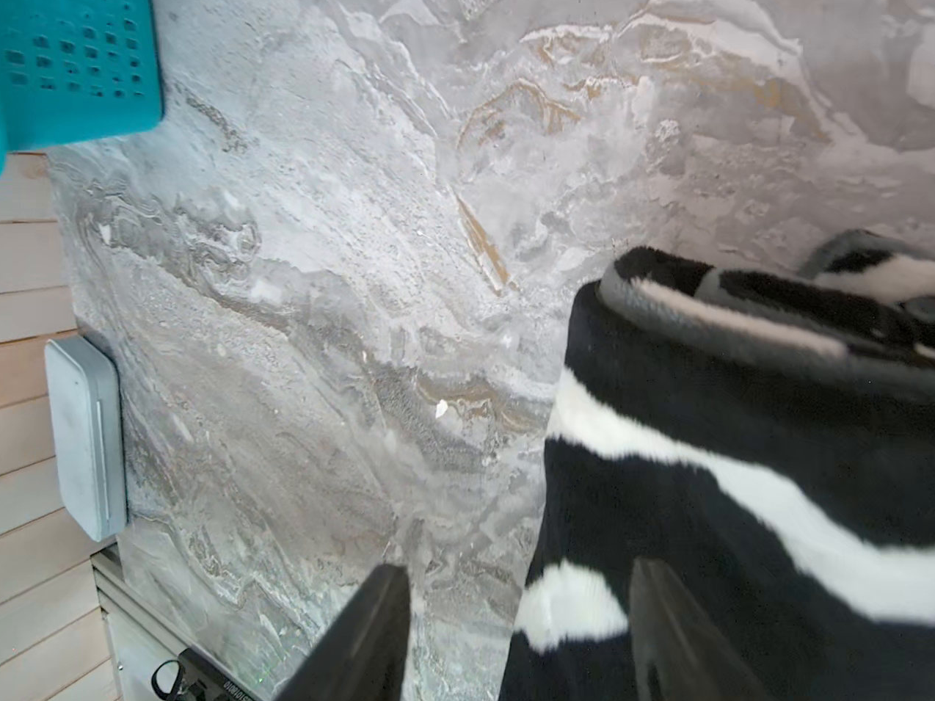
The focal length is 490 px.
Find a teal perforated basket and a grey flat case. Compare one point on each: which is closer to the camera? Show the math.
Teal perforated basket: at (0, 10), depth ≈ 26.8 cm
Grey flat case: at (86, 440), depth ≈ 49.6 cm
Depths: 26.8 < 49.6
Closer to the camera: teal perforated basket
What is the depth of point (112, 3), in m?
0.321
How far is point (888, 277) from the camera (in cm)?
15.2
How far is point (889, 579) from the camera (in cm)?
11.2
